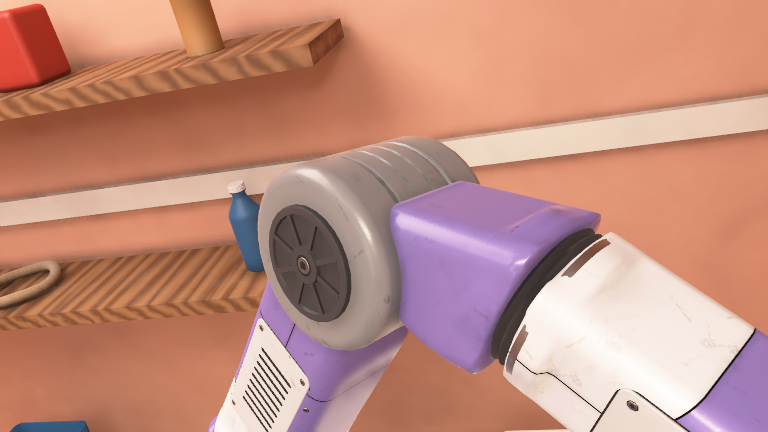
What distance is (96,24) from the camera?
142.9 centimetres

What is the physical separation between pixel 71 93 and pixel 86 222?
0.600 m

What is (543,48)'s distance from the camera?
1.296 metres

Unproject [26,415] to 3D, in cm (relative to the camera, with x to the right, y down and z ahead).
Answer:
(-125.7, 70.1, 214.0)

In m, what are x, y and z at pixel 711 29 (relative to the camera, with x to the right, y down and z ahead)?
(0.660, -0.376, 1.228)

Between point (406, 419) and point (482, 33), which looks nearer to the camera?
point (482, 33)

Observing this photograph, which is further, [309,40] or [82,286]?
[82,286]

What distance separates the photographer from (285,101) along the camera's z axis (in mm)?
1443

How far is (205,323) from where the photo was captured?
5.931 feet

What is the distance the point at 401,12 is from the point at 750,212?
0.911m

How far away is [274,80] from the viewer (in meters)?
1.423

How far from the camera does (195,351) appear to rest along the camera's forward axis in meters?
1.867

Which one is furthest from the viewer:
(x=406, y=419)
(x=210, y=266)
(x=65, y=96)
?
(x=406, y=419)

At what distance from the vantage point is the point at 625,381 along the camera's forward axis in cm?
20.2

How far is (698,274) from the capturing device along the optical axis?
58.34 inches

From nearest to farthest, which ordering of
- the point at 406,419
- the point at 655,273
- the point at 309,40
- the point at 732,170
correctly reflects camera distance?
the point at 655,273 < the point at 309,40 < the point at 732,170 < the point at 406,419

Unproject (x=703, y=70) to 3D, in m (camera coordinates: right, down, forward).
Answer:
(0.664, -0.303, 1.266)

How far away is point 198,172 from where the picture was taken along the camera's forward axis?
1.571 m

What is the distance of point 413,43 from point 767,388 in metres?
1.219

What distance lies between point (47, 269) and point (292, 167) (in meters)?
1.688

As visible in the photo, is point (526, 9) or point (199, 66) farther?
point (526, 9)

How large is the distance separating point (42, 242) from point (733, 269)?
6.080 ft

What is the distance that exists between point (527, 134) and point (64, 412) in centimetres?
181.9
